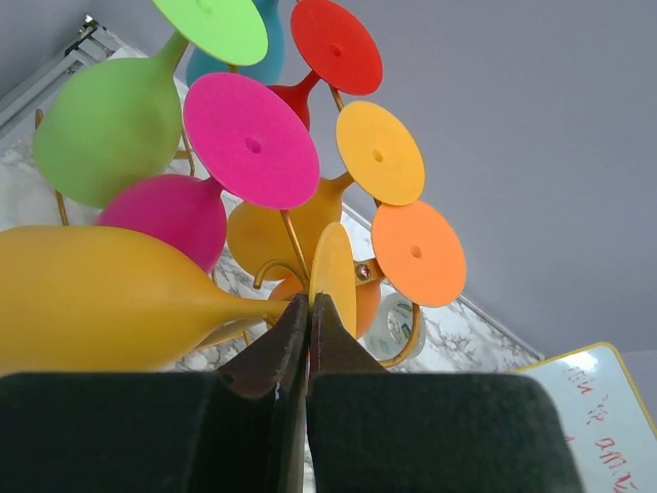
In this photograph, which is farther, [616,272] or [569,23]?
[616,272]

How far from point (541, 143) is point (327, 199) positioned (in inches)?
14.47

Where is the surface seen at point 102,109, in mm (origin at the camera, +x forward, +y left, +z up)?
(279, 161, 100)

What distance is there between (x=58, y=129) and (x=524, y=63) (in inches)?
18.52

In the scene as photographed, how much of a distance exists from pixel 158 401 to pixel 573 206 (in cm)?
69.1

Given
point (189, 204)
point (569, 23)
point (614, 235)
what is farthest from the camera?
point (614, 235)

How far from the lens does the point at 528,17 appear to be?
0.418m

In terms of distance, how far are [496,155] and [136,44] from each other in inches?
21.54

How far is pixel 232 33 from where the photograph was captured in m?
0.229

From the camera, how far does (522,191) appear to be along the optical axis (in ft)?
1.992

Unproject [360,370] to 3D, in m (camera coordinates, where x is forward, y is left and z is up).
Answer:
(0.077, -0.006, -0.023)

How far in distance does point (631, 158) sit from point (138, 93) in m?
0.572

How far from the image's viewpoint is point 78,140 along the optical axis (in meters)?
0.293

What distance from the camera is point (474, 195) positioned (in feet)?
2.105

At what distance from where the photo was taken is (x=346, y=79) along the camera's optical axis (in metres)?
0.274

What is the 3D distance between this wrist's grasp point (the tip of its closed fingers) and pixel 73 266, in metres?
0.099

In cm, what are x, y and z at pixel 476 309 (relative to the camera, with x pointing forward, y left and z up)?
(88.5, -32.0, -12.8)

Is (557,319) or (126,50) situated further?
(557,319)

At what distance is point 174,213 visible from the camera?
0.266 metres

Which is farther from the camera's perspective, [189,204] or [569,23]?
[569,23]

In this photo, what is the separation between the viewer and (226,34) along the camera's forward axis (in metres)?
0.225

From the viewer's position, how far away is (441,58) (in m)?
0.479

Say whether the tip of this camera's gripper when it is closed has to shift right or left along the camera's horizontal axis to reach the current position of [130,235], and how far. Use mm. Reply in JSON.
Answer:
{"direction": "left", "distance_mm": 84}

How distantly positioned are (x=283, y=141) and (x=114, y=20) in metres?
0.526

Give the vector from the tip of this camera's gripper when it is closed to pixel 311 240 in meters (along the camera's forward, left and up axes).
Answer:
(0.174, 0.010, 0.027)

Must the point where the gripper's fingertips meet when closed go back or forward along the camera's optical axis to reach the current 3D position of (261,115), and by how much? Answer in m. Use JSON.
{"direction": "forward", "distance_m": 0.057}

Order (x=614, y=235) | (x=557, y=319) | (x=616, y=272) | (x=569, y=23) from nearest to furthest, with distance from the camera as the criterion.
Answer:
1. (x=569, y=23)
2. (x=614, y=235)
3. (x=616, y=272)
4. (x=557, y=319)
